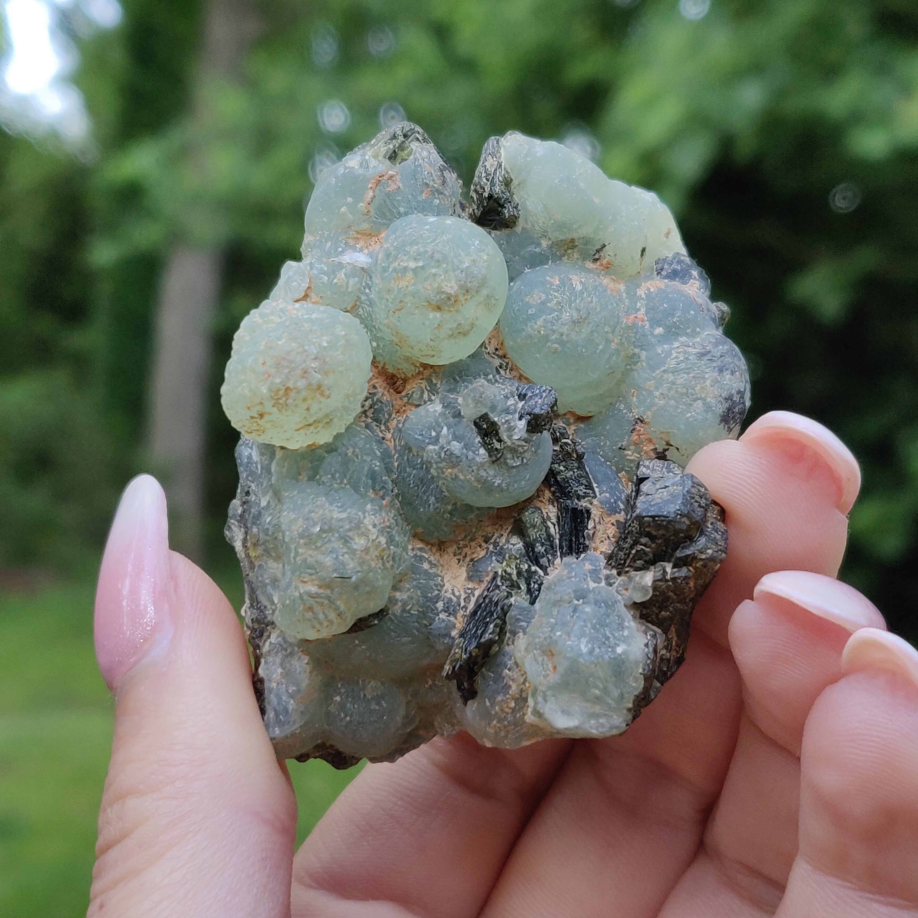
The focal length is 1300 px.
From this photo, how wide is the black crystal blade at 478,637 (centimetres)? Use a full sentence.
The estimated width of the black crystal blade at 478,637 is 0.4 cm.
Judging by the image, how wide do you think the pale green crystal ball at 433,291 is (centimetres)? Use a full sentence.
The breadth of the pale green crystal ball at 433,291 is about 1.4 cm.
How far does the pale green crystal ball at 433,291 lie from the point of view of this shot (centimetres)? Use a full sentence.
The range from the camera to the pale green crystal ball at 433,291 is 13.2 cm.
